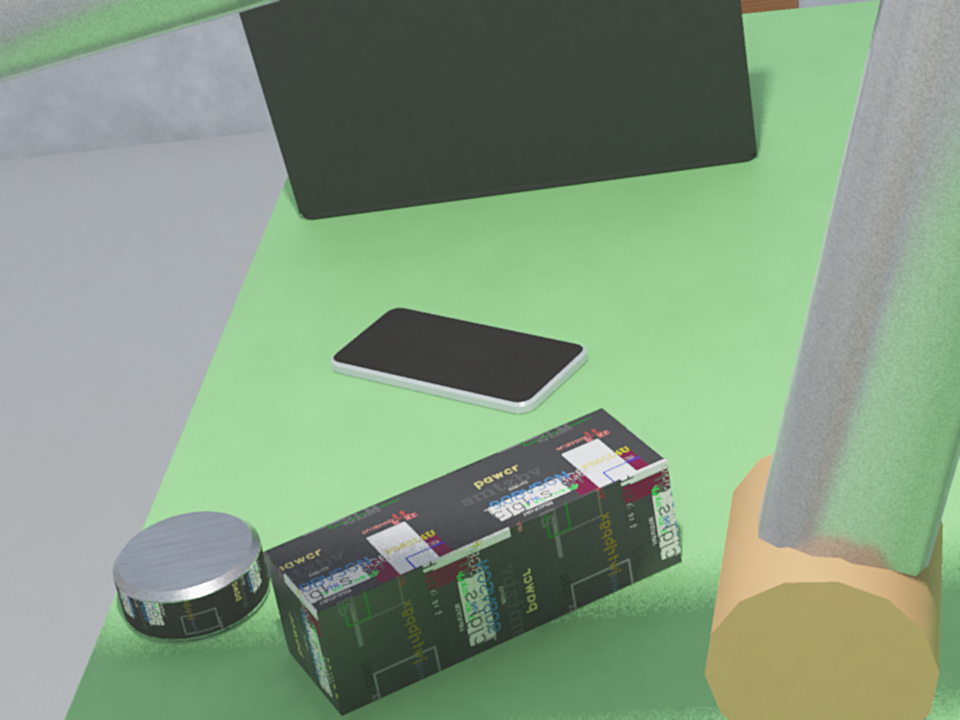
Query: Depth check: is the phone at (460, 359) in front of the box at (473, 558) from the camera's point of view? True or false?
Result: false
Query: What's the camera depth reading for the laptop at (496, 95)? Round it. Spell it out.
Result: one hundred sixty-nine centimetres
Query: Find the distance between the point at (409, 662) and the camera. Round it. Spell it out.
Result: one hundred twenty-seven centimetres
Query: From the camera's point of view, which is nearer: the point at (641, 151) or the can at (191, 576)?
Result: the can at (191, 576)
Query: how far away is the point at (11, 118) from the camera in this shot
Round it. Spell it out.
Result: three hundred ninety-nine centimetres
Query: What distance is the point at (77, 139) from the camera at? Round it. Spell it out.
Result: four hundred centimetres
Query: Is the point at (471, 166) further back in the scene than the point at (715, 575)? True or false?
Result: true
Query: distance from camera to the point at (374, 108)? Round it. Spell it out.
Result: one hundred sixty-nine centimetres
